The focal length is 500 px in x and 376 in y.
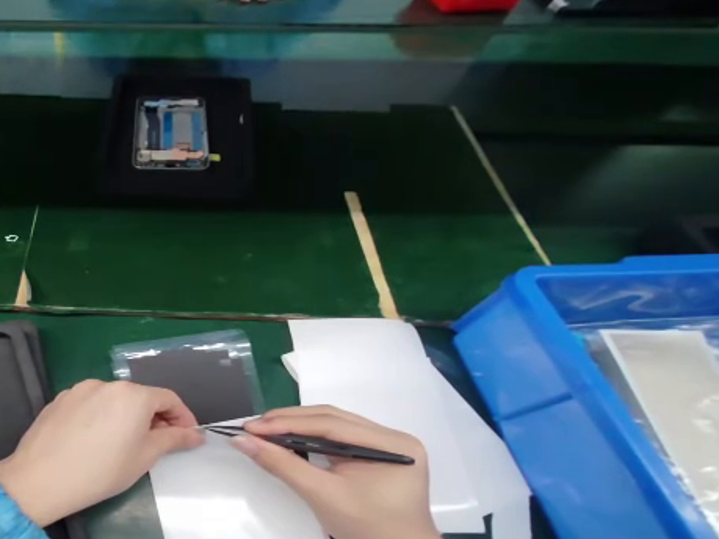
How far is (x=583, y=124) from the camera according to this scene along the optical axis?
1023mm

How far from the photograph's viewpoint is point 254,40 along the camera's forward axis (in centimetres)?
121.5

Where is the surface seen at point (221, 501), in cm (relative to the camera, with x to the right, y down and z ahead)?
(-7.2, 19.2, 28.7)

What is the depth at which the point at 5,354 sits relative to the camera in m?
0.275

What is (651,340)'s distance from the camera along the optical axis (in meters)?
0.500

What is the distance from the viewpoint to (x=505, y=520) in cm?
35.8

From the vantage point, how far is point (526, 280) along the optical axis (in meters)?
0.396

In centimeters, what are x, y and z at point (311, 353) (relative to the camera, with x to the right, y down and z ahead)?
(-3.0, 8.2, 39.7)

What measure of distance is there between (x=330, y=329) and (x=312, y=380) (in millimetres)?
60

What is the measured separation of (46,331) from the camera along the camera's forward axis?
0.332 meters

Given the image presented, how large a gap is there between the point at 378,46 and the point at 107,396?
105.5 cm

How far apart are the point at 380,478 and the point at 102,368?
0.204 m

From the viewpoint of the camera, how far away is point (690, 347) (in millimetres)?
512

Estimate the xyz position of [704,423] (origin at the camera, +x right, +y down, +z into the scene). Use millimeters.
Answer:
(217, 147, 451)

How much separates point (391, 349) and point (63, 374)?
0.250 m

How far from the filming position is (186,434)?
274 mm
